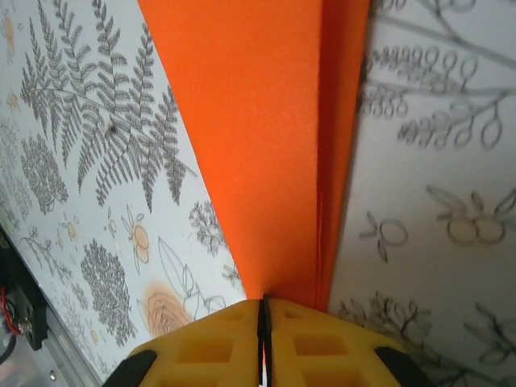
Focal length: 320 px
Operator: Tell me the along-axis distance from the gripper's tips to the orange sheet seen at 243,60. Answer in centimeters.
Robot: about 1.1 centimeters
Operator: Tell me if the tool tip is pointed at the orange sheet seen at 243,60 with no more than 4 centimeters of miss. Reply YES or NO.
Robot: NO
